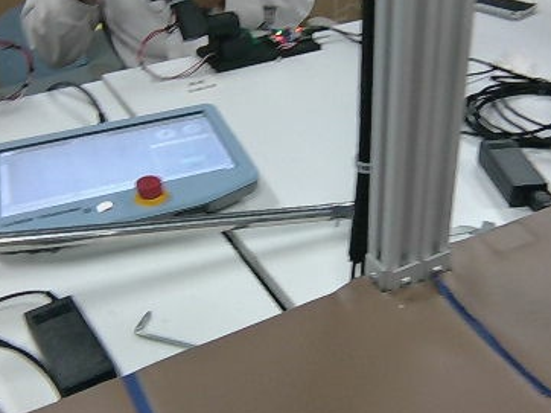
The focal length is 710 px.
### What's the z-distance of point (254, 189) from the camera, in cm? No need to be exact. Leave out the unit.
81

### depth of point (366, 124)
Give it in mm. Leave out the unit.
508

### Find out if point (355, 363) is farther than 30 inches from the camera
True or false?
false

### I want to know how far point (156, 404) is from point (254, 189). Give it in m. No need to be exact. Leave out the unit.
0.36

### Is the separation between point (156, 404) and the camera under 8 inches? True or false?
false

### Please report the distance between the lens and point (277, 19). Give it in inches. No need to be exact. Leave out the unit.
58

